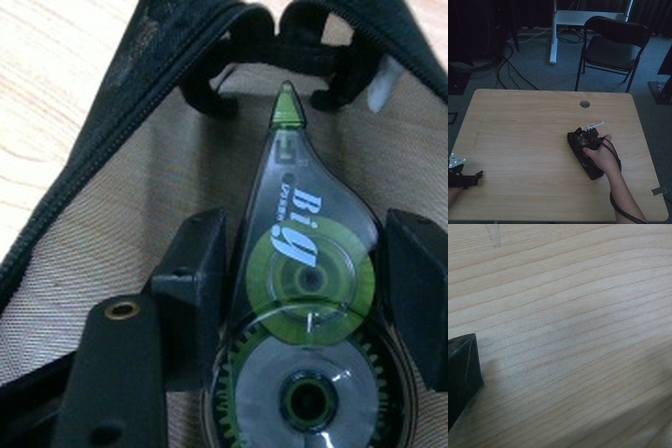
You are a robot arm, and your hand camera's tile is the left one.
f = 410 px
Estimate how far pixel (194, 159) lies from the tape roller located at (303, 308) in the physical scene.
[A] 2 inches
[B] 4 inches
[C] 5 inches
Answer:
B
Quick one: pixel (320, 362) nearer the lens than pixel (135, 260)?
[A] Yes
[B] No
Answer:
A
Along the viewing direction, how far away is the tape roller located at (303, 308)?
[A] 2 inches
[B] 6 inches
[C] 3 inches
Answer:
C
Estimate how far from the lens pixel (194, 159) is.
[A] 4 inches
[B] 2 inches
[C] 1 inch
[D] 6 inches
Answer:
D
Which one's further back, pixel (109, 247) or pixel (120, 337)?
[A] pixel (120, 337)
[B] pixel (109, 247)
Answer:
B
hey which is further back, pixel (297, 254) or pixel (383, 142)
[A] pixel (297, 254)
[B] pixel (383, 142)
Answer:
B
